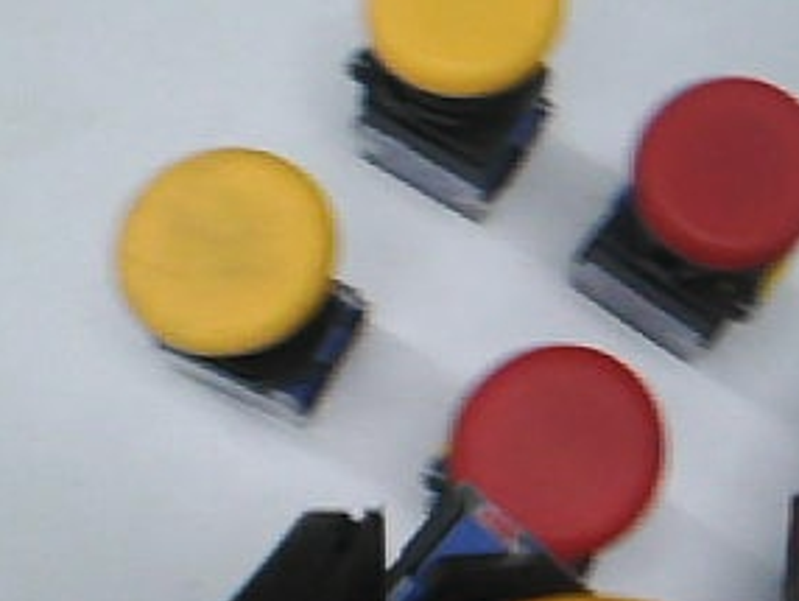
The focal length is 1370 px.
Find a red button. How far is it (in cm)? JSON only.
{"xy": [733, 157], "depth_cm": 25.3}
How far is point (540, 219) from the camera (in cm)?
32.6
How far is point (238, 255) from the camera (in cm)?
23.8
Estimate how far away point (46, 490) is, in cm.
29.7
